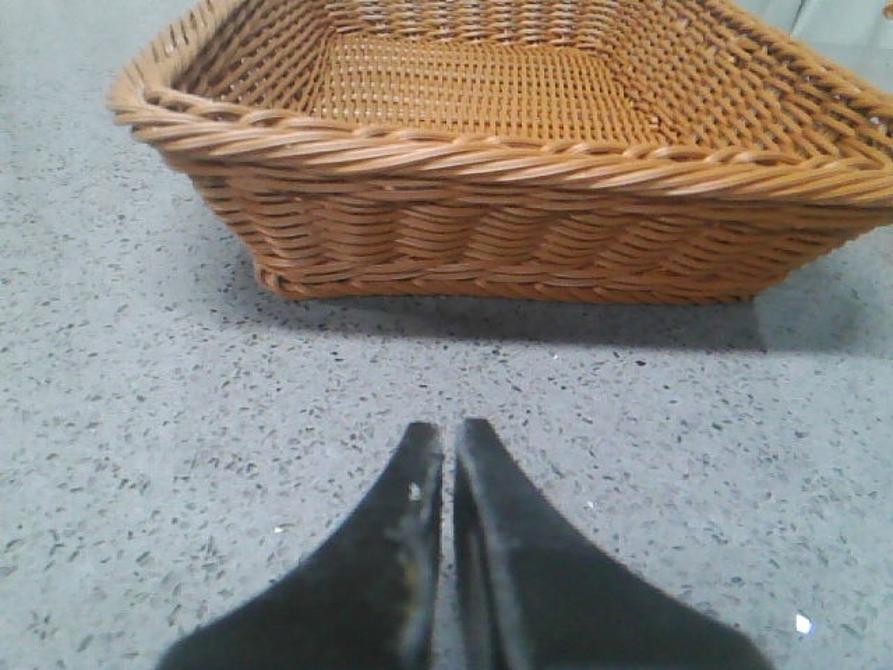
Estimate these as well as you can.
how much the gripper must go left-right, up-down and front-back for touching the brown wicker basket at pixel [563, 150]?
0.032 m to the right, 0.047 m up and 0.085 m forward
